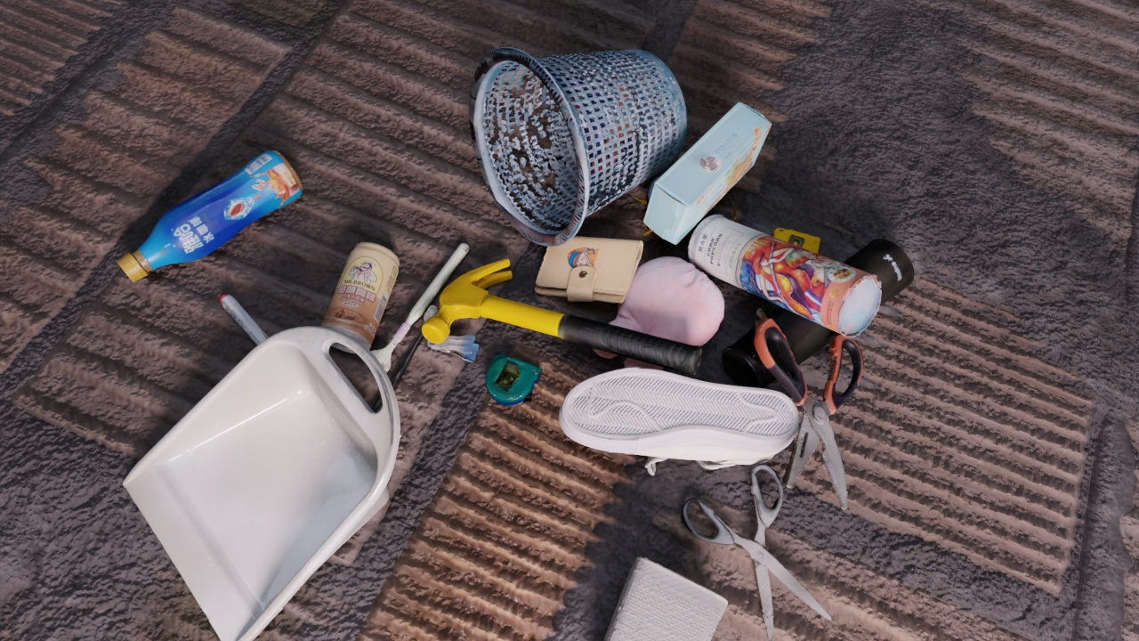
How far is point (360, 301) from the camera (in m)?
0.887
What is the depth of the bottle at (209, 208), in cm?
95.2
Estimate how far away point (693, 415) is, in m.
0.803
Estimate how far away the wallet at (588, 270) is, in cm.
95.0
